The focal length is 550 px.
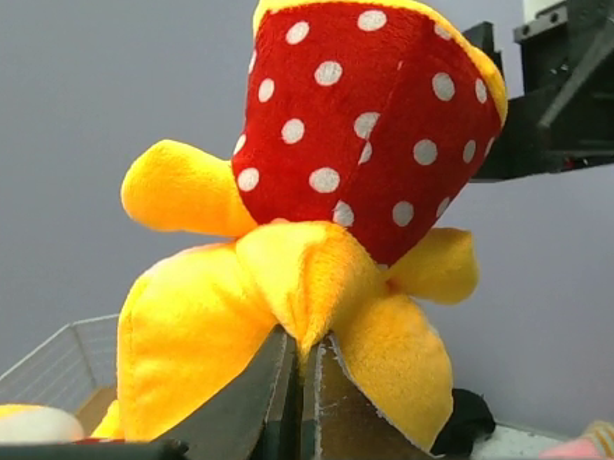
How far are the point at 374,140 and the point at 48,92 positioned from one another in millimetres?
756

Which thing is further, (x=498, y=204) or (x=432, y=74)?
(x=498, y=204)

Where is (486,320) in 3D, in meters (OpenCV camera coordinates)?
(0.337, 0.171, 1.004)

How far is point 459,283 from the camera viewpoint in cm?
17.3

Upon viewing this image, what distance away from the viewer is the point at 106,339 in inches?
21.16

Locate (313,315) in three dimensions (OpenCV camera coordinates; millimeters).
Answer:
(2, 21, 132)

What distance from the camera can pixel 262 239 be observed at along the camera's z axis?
0.149 metres

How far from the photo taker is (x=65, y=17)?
80.2 centimetres

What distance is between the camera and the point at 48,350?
497 mm

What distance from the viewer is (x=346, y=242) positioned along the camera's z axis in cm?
14.7

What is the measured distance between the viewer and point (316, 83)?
15.8 cm

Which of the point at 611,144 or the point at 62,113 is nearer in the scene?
the point at 611,144

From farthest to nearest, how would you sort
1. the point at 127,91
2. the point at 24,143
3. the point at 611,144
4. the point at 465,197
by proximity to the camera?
the point at 465,197
the point at 127,91
the point at 24,143
the point at 611,144

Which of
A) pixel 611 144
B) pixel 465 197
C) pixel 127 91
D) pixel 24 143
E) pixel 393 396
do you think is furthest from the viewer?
pixel 465 197

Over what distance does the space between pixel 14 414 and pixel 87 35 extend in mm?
651

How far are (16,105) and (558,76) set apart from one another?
0.699 metres

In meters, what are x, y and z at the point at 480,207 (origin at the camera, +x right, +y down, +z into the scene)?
(0.306, -0.039, 0.946)

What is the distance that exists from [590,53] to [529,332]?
0.794 meters

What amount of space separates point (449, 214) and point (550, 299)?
230 mm

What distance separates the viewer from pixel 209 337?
5.58 inches

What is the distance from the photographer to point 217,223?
165mm

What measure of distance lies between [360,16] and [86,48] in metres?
0.771

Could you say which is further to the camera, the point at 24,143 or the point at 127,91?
the point at 127,91
